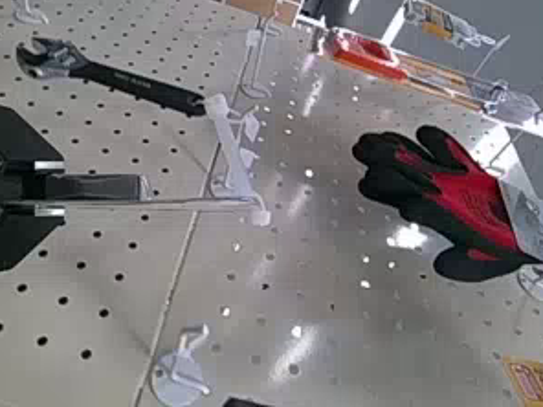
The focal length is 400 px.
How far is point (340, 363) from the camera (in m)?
0.289
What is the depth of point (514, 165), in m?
0.531
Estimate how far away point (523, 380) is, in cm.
26.5
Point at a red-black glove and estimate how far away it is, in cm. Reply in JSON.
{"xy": [430, 182], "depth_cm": 29.7}
